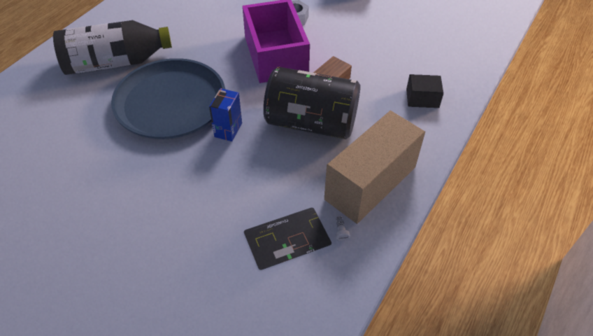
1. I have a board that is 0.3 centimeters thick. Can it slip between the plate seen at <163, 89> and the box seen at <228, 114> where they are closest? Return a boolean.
True
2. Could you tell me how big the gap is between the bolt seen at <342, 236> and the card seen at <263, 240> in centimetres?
0.7
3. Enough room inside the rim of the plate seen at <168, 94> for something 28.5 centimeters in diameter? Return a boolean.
False
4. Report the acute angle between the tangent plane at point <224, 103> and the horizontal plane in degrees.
0
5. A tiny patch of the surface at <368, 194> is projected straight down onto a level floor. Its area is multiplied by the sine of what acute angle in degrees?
0
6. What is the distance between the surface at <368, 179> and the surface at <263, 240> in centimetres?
13.4
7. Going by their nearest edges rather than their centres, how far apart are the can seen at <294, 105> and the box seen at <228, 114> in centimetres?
3.3
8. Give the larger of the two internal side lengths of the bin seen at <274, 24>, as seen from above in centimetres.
9.6
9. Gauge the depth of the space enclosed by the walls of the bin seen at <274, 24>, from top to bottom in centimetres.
4.8
